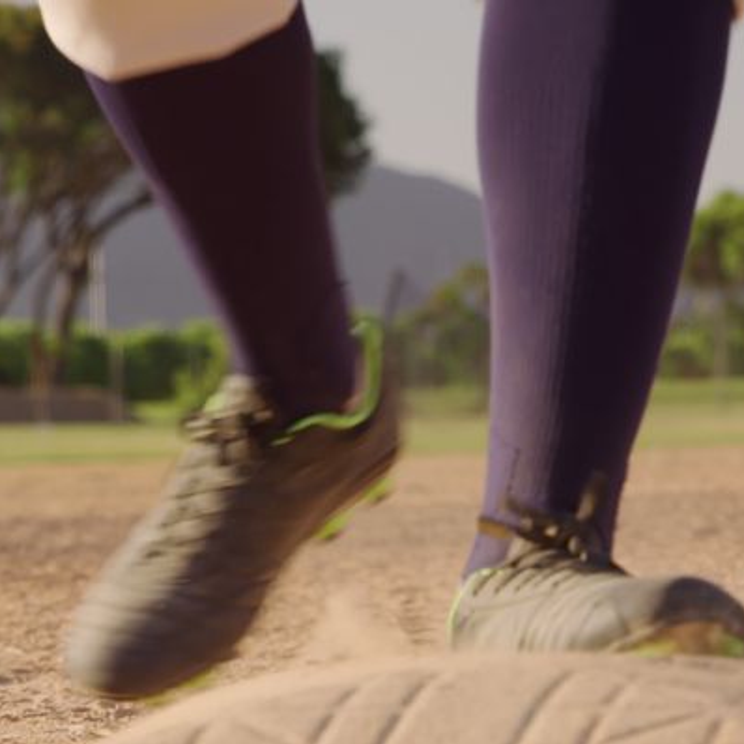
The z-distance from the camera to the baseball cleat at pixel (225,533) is 1.51 m.
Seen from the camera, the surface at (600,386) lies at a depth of 1.50 m.
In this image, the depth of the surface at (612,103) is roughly 1.50 m.
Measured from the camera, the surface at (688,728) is 1.45 m away.
